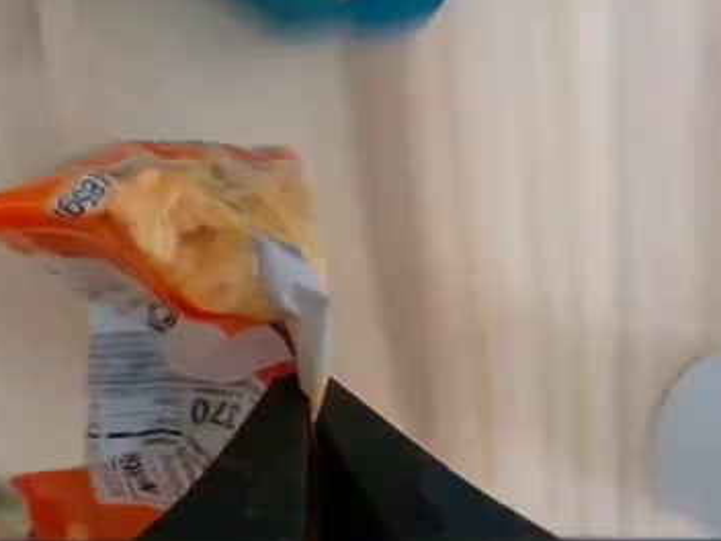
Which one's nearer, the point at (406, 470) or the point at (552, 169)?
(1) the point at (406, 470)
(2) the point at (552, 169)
(1)
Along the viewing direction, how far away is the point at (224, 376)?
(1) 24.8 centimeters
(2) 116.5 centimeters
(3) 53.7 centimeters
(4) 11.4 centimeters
(4)
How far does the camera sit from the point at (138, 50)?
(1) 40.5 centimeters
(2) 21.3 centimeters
(2)
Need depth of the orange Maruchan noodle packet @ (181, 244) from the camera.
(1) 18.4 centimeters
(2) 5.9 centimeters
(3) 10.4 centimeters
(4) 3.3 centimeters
(3)
